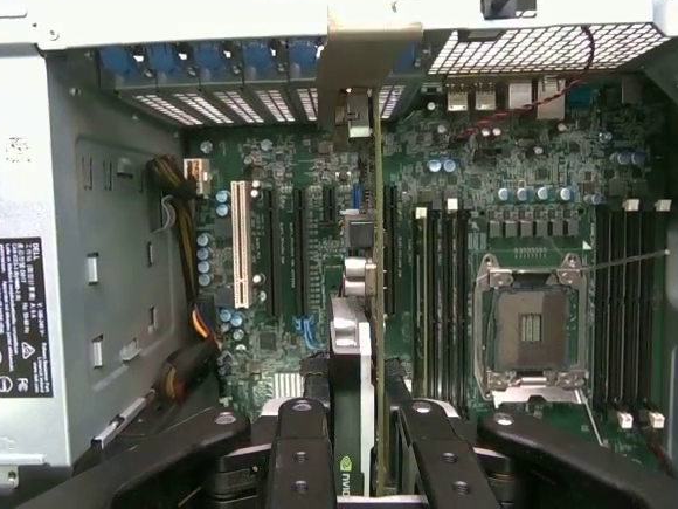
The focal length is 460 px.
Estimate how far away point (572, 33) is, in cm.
21.1
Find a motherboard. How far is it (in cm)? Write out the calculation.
Location: (523, 221)
Opposite edges: (197, 257), (662, 274)
Apparent size = √((662 − 197)² + (274 − 257)²) = 465 px
Actual size ≈ 31.8 cm
Distance = focal length × actual size / apparent size = 460 × 31.8 / 465 = 31.5 cm
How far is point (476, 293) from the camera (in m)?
0.32
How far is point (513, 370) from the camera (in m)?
0.32
